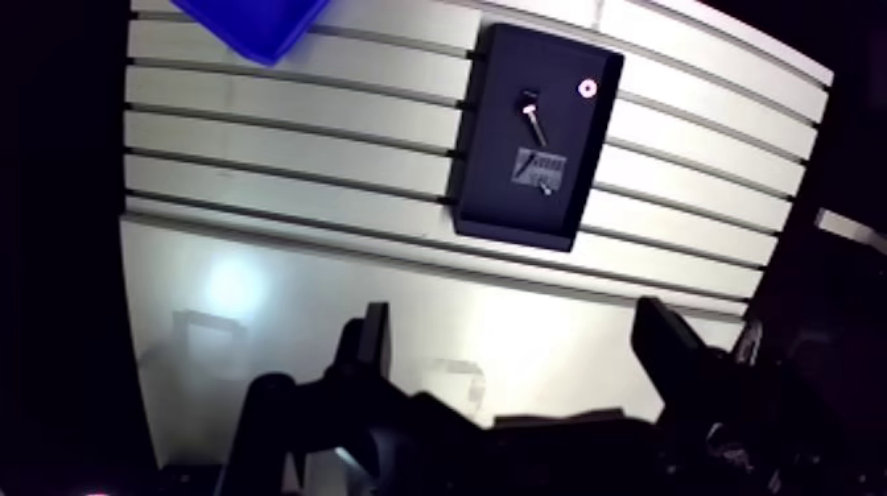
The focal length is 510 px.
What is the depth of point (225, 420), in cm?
64.4
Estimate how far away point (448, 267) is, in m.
0.552
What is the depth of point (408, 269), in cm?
54.0
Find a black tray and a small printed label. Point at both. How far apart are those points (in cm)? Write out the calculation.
Black tray: pixel (495, 185), depth ≈ 50.2 cm
Small printed label: pixel (540, 166), depth ≈ 49.3 cm
Difference in the image plane ≈ 4.8 cm
Depth difference = 50.2 - 49.3 = 0.9 cm
Straight-line distance = √(difference in the image plane² + depth difference²) = √(4.8² + 0.9²) = 4.9 cm
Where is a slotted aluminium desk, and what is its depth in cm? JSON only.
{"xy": [264, 158], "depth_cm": 49.4}
